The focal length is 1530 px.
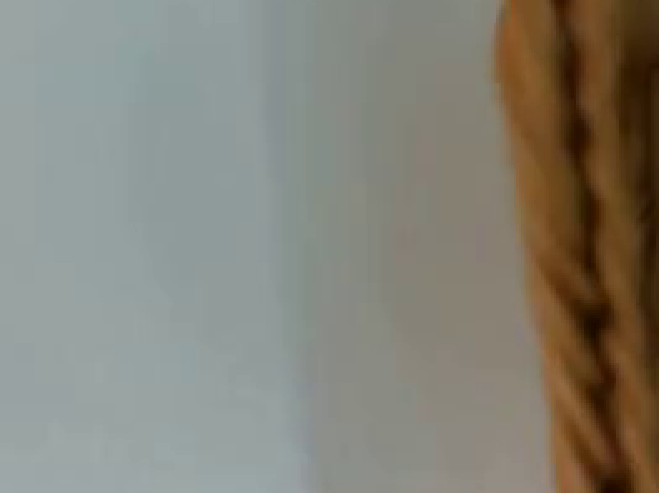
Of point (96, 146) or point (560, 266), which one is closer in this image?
point (560, 266)

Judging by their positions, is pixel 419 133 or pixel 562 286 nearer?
pixel 562 286

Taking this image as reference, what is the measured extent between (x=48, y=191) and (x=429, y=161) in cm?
6.5

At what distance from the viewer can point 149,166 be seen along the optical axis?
260mm

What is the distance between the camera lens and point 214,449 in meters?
0.26

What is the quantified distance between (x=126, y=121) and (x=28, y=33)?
22 mm

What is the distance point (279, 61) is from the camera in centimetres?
26.4

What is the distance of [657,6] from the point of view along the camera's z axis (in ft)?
0.81

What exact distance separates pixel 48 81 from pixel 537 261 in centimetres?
9.6

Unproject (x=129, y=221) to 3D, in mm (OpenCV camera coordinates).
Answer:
(-34, -4, 259)

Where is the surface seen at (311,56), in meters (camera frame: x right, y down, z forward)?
(-0.003, -0.033, 0.265)

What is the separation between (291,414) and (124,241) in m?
0.04

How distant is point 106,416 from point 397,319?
5.2 centimetres

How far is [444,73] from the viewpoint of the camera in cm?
26.9

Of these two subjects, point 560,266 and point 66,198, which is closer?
point 560,266

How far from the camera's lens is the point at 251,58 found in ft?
0.86

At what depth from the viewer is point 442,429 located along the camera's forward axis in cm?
26.7

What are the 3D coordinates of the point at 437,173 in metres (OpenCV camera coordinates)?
(0.019, -0.013, 0.268)

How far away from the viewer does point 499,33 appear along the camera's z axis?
0.20m

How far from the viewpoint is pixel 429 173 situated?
268 mm
